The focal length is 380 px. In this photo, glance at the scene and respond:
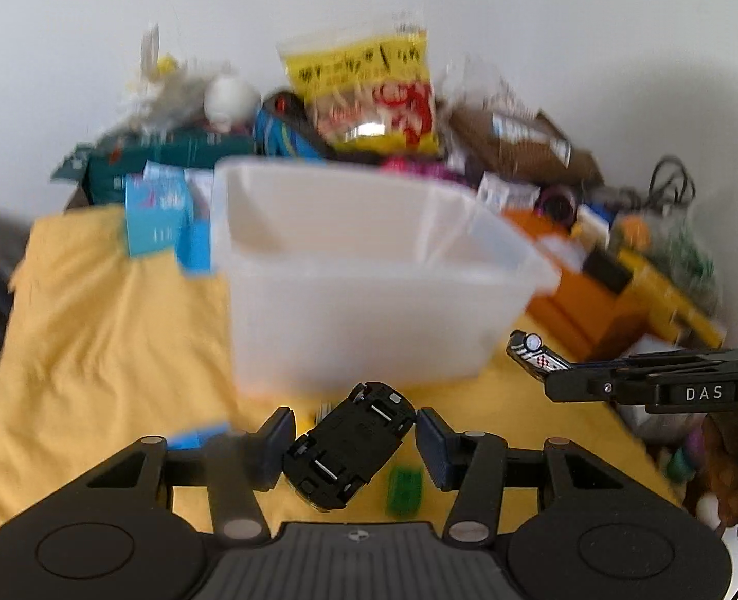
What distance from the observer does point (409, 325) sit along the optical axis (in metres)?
0.28

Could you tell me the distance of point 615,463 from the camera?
30.9cm

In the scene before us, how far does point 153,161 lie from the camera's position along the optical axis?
458mm

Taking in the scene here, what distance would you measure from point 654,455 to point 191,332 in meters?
0.53

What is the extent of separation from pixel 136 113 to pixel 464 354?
0.55 m

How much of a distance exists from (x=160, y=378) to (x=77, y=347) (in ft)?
0.29

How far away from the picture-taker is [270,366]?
263 millimetres

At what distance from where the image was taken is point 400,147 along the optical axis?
603mm

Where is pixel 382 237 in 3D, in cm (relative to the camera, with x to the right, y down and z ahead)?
(1.5, -6.7, 41.2)

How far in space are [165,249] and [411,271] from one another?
0.31m

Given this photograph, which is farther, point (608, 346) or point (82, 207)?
point (82, 207)

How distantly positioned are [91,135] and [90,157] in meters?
0.20

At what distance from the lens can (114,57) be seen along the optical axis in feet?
1.51

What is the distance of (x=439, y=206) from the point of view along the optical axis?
409mm

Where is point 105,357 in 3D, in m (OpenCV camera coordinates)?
(-0.221, 0.045, 0.264)

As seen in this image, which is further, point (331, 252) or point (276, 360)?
point (331, 252)

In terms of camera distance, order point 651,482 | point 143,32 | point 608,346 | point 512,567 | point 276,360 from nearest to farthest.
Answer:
point 512,567, point 276,360, point 651,482, point 608,346, point 143,32

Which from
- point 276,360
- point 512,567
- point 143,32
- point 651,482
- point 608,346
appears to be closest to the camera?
point 512,567

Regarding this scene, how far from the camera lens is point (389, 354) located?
29.3 centimetres

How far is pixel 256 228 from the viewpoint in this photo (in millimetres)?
352

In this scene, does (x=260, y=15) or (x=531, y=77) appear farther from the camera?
(x=531, y=77)

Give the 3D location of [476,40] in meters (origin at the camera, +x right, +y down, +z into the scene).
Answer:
(0.224, -0.537, 0.634)

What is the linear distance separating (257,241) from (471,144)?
38.5 centimetres
